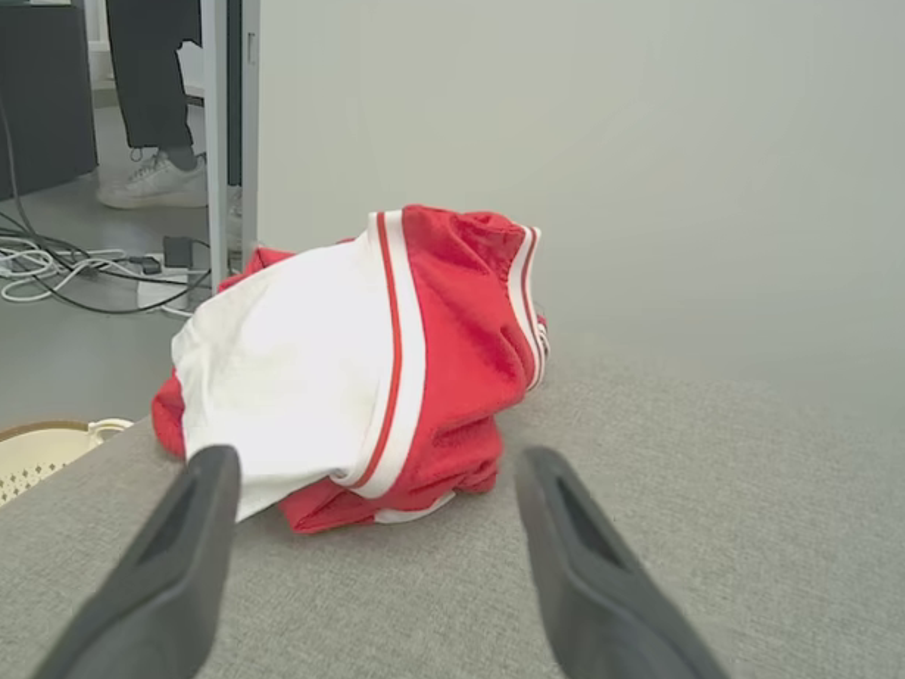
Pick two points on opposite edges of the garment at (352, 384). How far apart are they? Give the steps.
Actual size ≈ 12.8 cm
Endpoints: (334, 243), (370, 525)
Size in pixels = √((370 − 334)² + (525 − 243)²) = 284 px
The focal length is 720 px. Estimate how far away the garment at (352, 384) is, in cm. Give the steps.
Distance = focal length × actual size ÷ size in pixels = 720 × 12.8 ÷ 284 = 32.5 cm
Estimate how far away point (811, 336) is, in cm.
74.1
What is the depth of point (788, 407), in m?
0.444
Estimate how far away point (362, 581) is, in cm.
28.8
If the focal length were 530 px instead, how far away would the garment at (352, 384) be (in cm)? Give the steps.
Distance = focal length × actual size ÷ size in pixels = 530 × 12.8 ÷ 284 = 23.9 cm
